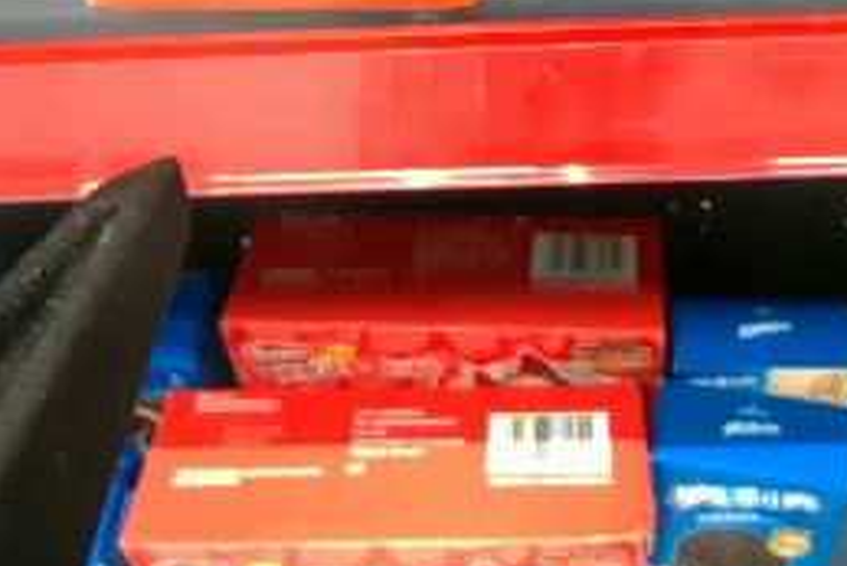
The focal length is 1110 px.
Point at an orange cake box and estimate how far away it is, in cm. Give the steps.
Pixel: (390, 531)
Opposite edges: (122, 537), (652, 532)
Apparent size = √((652 - 122)² + (537 - 532)²) = 530 px
True size ≈ 22.3 cm
Depth = focal length × true size / apparent size = 1110 × 22.3 / 530 = 46.7 cm
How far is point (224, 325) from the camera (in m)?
0.557
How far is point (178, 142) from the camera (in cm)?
27.5
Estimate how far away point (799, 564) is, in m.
0.550
